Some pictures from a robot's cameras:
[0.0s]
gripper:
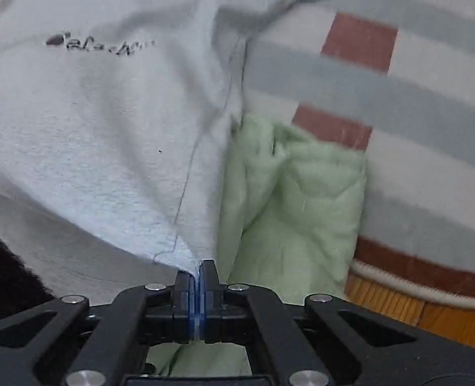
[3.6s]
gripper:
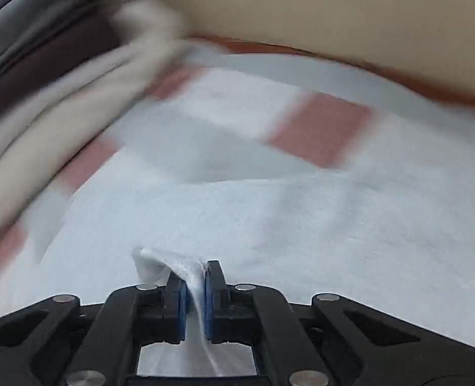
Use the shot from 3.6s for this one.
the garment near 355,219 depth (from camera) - 21 cm.
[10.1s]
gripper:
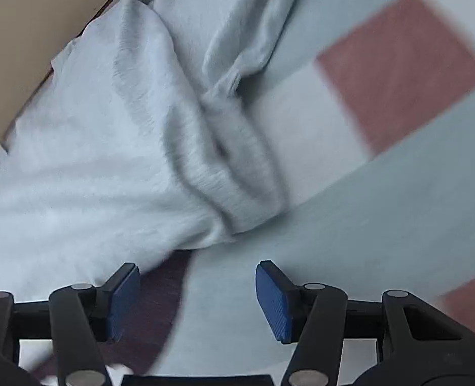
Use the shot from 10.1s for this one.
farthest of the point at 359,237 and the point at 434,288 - The point at 359,237.
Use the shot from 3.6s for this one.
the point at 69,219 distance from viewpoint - 31 cm.
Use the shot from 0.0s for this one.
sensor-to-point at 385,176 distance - 30 cm.
